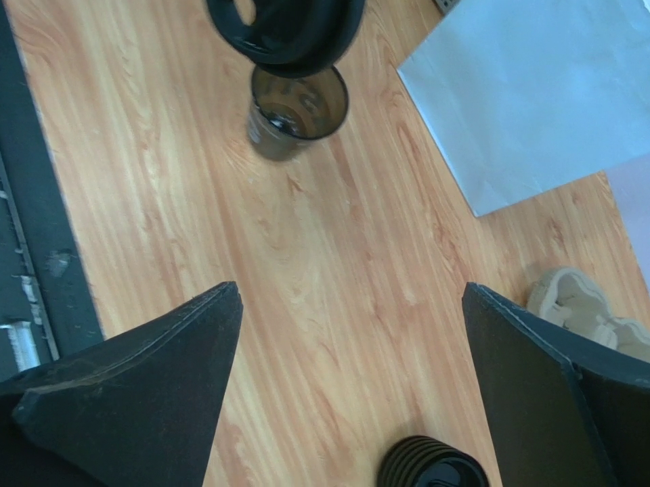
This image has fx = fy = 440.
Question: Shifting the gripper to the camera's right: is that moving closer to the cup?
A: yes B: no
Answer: B

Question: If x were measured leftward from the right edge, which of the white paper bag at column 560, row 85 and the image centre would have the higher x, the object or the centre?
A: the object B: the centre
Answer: B

